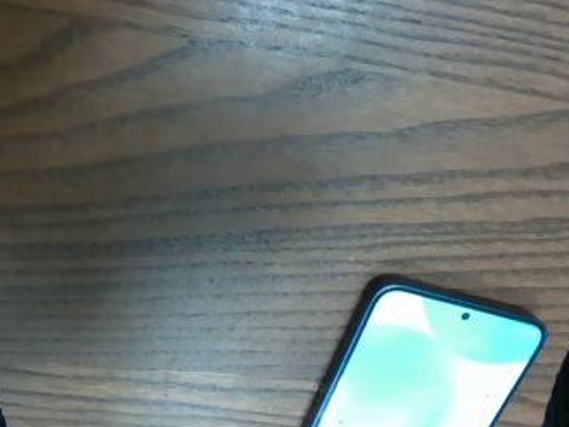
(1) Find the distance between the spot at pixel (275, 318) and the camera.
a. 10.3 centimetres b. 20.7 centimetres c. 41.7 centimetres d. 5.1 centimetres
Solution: b. 20.7 centimetres
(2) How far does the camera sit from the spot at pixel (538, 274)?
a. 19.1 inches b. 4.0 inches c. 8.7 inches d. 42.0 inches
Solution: c. 8.7 inches
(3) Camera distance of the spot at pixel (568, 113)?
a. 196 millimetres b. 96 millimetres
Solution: a. 196 millimetres
